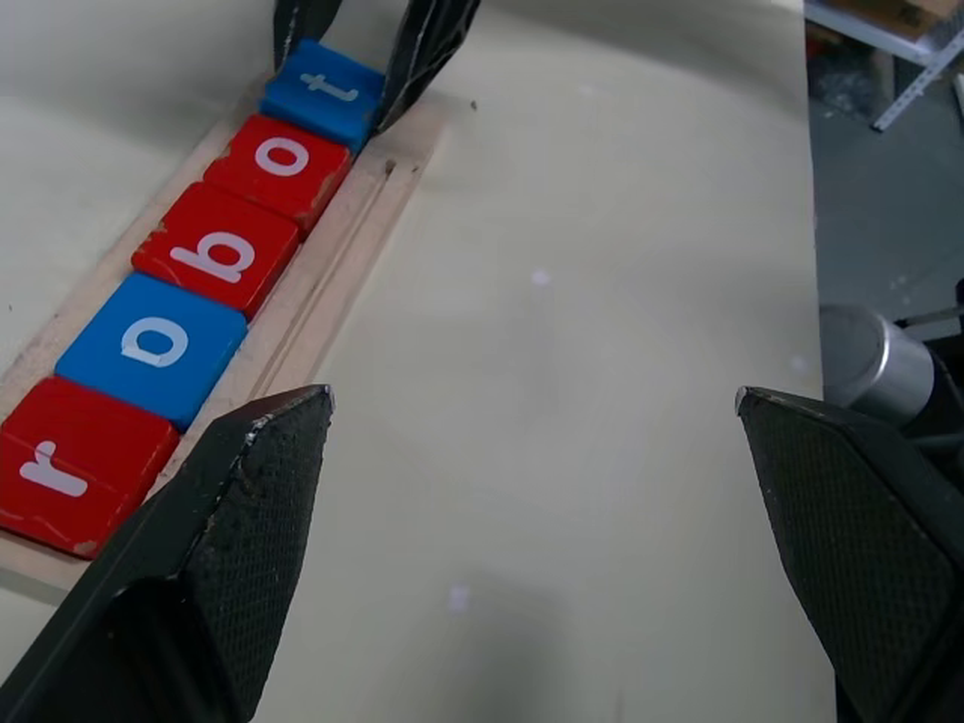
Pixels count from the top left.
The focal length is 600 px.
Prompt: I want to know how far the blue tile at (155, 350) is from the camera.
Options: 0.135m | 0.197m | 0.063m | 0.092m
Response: 0.135m

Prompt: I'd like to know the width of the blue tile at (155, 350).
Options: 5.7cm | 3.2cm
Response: 3.2cm

